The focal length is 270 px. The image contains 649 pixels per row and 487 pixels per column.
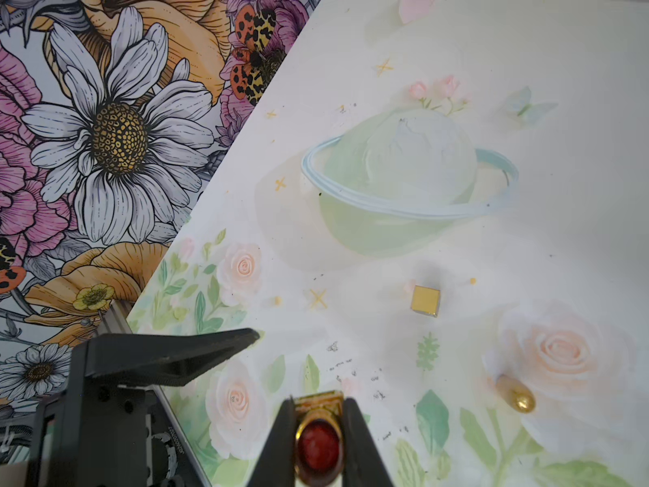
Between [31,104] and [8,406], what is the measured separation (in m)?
0.519

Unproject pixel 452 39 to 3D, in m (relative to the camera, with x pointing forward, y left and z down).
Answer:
(0.373, -0.168, -0.249)

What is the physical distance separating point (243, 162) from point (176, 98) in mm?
144

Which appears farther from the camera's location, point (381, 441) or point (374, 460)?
point (381, 441)

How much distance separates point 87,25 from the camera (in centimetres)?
35.4

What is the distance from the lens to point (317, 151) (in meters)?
0.420

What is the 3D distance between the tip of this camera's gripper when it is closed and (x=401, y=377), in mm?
228

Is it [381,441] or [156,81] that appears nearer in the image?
[381,441]

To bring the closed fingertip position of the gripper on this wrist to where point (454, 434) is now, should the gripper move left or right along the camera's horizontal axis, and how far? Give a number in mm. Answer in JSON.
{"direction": "right", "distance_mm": 126}

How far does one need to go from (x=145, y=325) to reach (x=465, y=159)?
56.3 centimetres

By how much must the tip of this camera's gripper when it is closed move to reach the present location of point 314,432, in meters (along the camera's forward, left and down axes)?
(-0.013, 0.001, -0.001)

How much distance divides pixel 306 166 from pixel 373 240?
0.522ft

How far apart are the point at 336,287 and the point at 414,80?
0.282 metres

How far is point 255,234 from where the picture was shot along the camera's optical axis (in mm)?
428

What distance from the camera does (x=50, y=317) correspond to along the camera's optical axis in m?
0.469

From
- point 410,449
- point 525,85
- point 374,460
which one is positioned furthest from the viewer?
point 525,85

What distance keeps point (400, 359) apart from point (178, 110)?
1.652 feet

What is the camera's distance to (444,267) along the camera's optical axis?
30.2cm

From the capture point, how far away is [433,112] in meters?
0.358

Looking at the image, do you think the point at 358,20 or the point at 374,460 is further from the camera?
the point at 358,20

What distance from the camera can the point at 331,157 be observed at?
1.333 ft

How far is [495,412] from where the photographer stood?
25.0cm

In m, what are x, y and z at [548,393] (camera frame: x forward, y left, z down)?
(0.239, -0.197, 0.123)

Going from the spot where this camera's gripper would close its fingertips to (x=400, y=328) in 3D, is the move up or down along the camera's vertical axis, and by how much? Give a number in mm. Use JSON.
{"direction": "down", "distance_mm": 35}

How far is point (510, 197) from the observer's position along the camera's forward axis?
0.295 m

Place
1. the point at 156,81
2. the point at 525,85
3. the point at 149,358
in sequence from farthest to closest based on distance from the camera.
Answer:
the point at 156,81 > the point at 525,85 > the point at 149,358

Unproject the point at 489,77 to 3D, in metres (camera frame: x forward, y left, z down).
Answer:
(0.339, -0.197, -0.184)
